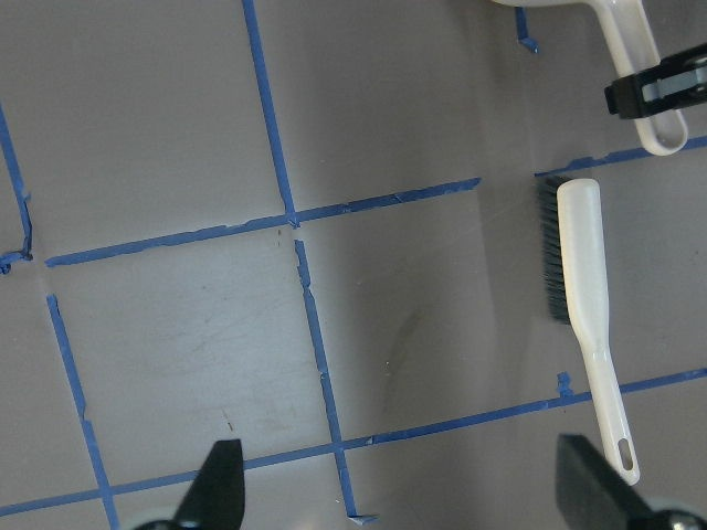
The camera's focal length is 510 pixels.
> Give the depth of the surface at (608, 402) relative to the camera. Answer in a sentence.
The distance between the camera and the surface at (608, 402) comes out to 46.2 cm.
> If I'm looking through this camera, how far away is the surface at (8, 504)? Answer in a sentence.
Looking through the camera, the surface at (8, 504) is about 51.5 cm away.
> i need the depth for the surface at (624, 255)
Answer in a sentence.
From the viewpoint of this photo, the surface at (624, 255) is 51.3 cm away.
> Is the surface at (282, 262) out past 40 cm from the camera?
yes
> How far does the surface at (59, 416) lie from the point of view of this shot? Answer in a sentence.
The surface at (59, 416) has a depth from the camera of 50.5 cm.
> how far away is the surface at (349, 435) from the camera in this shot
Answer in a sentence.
The surface at (349, 435) lies at roughly 52.5 cm from the camera.
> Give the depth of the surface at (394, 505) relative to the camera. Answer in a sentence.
From the viewpoint of this photo, the surface at (394, 505) is 54.0 cm away.
